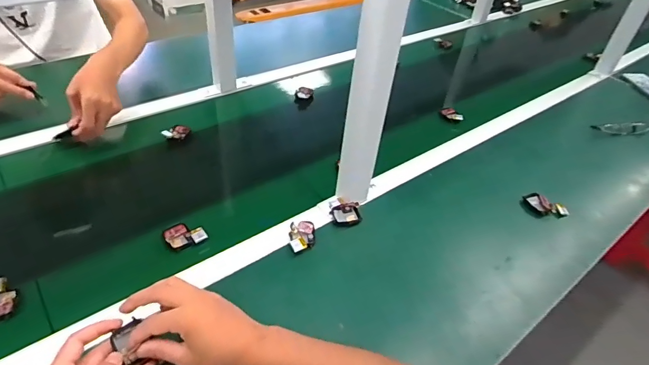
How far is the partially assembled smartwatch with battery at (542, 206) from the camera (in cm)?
71.7
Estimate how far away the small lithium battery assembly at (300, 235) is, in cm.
61.6
